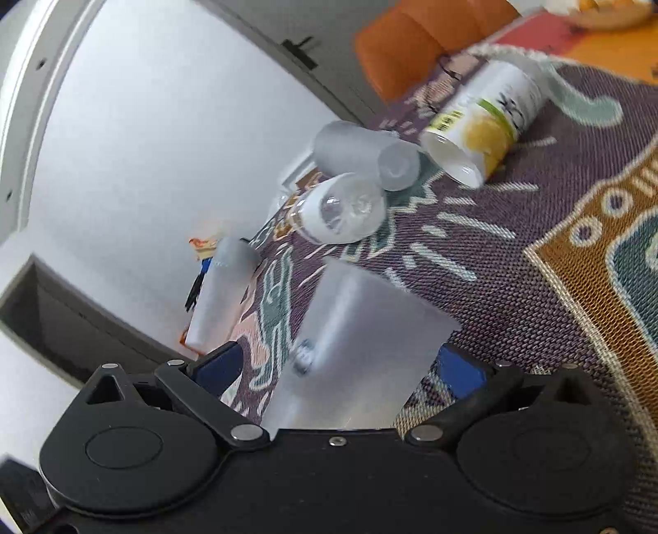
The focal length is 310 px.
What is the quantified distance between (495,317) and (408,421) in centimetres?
7.8

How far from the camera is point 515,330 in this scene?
14.4 cm

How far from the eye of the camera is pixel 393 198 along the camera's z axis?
30.8 centimetres

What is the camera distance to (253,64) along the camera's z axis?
136.4 centimetres

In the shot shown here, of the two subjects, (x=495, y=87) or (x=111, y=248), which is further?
(x=111, y=248)

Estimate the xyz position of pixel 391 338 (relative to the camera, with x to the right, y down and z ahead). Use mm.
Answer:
(25, 30, 137)

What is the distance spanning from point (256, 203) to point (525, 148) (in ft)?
6.085

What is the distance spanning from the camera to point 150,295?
2.250 meters

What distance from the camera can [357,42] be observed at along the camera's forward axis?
64.5 cm

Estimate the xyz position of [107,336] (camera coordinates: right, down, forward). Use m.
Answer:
(-2.113, 0.582, 2.208)

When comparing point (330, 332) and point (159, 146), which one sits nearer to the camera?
point (330, 332)

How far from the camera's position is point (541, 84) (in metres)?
0.178

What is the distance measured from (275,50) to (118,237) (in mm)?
1734

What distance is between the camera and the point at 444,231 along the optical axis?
229 mm

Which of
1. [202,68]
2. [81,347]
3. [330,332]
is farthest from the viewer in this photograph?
[81,347]

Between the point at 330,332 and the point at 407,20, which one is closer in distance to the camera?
the point at 330,332

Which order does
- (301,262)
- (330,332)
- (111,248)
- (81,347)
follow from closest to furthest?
1. (330,332)
2. (301,262)
3. (111,248)
4. (81,347)

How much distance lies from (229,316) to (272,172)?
1.503 m

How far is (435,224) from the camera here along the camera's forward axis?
0.241 m

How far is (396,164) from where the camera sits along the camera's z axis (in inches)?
11.41

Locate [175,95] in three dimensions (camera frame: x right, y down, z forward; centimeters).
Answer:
(-95.2, -105.0, 140.3)

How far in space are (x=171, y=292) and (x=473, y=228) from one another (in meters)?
2.508

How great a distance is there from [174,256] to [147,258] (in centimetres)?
24.7
